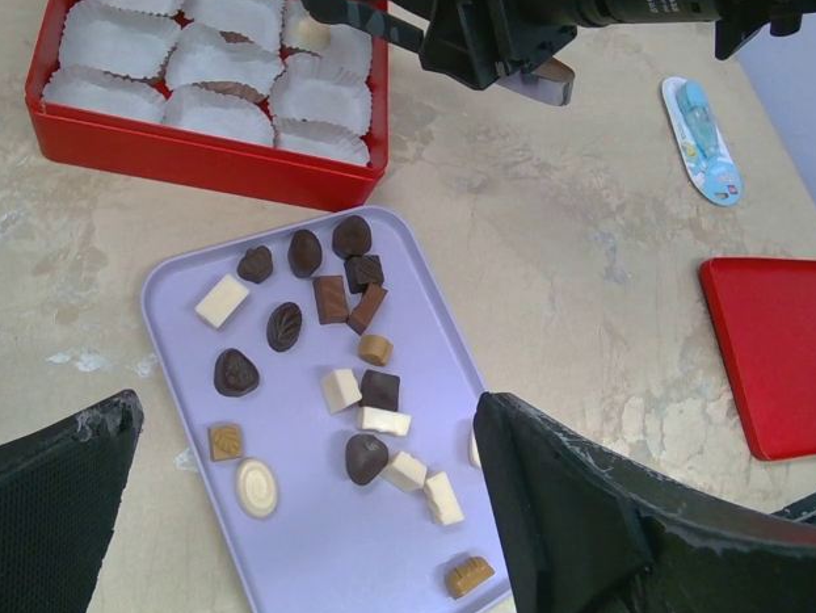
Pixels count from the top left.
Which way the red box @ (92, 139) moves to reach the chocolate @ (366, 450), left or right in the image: right.
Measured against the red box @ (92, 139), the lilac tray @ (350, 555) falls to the right in the image.
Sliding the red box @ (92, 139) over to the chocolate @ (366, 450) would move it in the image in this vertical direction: down.
